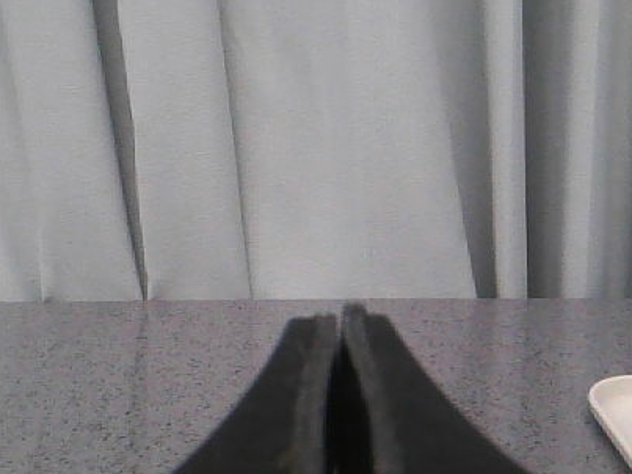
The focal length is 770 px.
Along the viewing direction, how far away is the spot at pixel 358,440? ~3.9in.
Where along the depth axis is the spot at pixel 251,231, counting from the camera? ~25.9in.
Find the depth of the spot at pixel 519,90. ~24.3in.
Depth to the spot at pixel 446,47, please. ~24.5in.
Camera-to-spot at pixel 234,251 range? ~25.5in.
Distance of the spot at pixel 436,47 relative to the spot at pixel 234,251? ~9.3in.
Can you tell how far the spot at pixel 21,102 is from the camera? ~24.7in.
